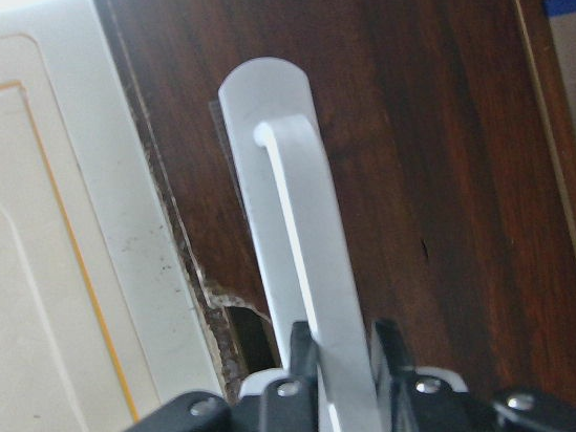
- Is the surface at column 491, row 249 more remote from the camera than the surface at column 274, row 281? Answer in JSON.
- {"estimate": true}
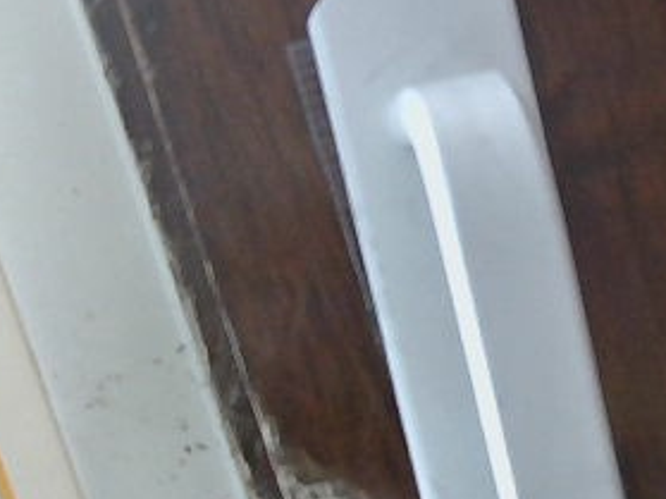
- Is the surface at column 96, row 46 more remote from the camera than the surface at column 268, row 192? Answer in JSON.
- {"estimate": true}
